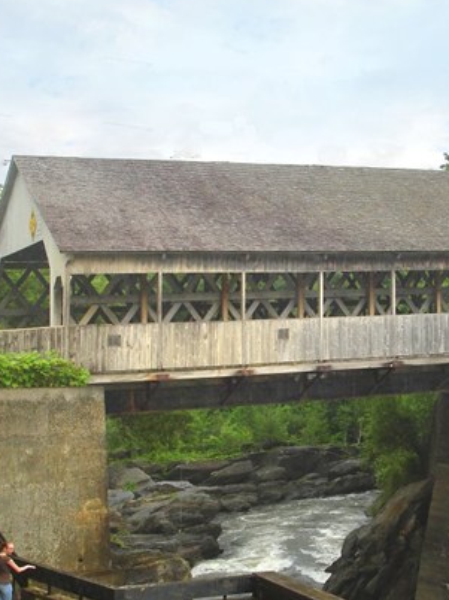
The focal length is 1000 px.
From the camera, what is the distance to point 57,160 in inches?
830

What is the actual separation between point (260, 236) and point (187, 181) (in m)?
2.88

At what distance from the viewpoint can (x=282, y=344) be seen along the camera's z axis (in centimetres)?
1987

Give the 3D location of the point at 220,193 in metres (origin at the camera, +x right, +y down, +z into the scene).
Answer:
(-0.09, -2.30, 21.64)

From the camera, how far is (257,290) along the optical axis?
23.2 meters

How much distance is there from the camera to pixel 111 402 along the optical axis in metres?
19.0

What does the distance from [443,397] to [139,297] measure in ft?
33.2

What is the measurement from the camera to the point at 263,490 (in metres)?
39.7

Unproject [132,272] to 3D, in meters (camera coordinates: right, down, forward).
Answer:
(-1.67, -0.50, 18.08)

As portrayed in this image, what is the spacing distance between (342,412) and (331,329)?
96.6 ft

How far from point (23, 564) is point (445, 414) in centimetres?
1502

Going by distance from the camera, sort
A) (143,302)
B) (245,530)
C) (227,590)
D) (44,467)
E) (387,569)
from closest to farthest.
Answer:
(227,590)
(44,467)
(143,302)
(387,569)
(245,530)

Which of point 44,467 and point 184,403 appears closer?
point 44,467

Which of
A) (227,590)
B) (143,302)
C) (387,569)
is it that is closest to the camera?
(227,590)

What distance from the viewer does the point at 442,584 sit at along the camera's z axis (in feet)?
79.0

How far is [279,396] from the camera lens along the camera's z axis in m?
20.8

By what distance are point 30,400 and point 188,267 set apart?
14.1 feet

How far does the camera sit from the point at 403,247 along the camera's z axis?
2105 cm

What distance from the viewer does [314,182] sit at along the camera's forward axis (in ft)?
78.4

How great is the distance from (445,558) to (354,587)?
11.1 ft

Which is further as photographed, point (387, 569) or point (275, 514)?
point (275, 514)

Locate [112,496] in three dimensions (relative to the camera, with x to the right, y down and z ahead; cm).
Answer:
(-421, 739, 3749)

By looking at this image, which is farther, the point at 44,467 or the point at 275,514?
the point at 275,514
